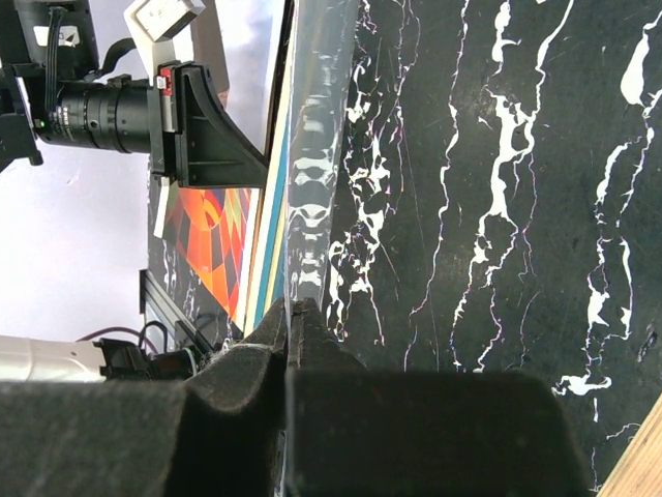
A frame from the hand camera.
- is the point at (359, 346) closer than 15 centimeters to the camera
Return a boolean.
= false
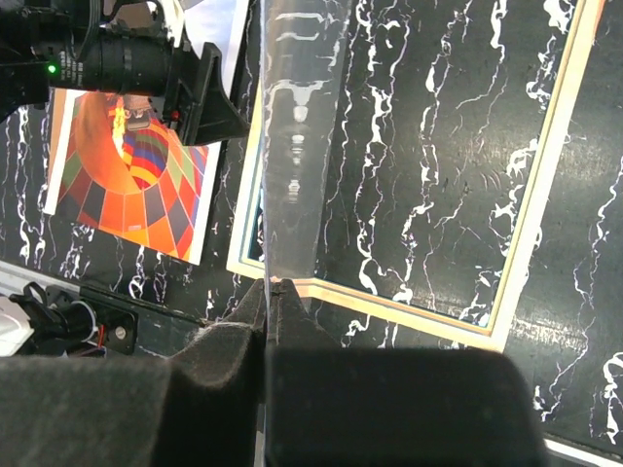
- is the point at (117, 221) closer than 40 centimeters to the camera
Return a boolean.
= false
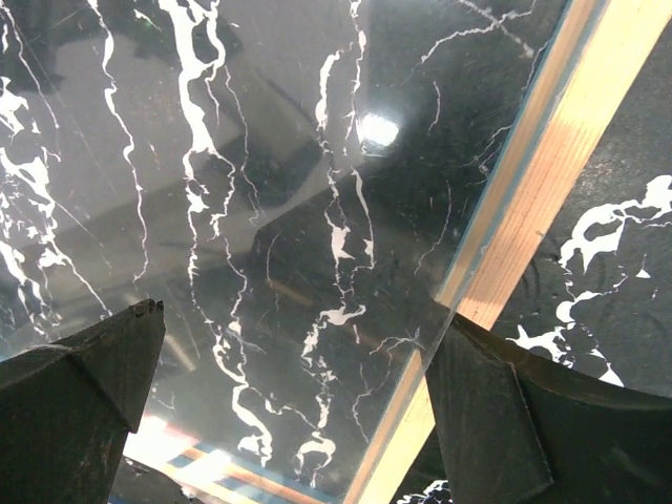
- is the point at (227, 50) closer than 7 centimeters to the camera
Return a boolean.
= false
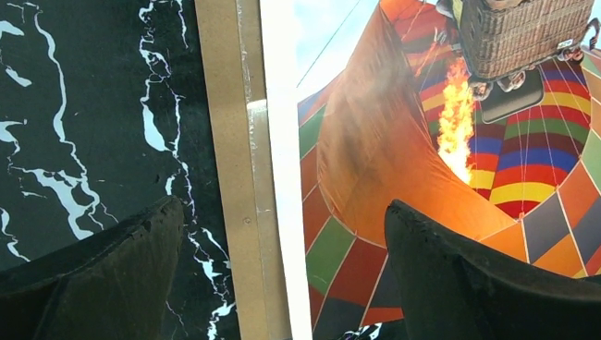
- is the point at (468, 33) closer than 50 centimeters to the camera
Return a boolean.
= true
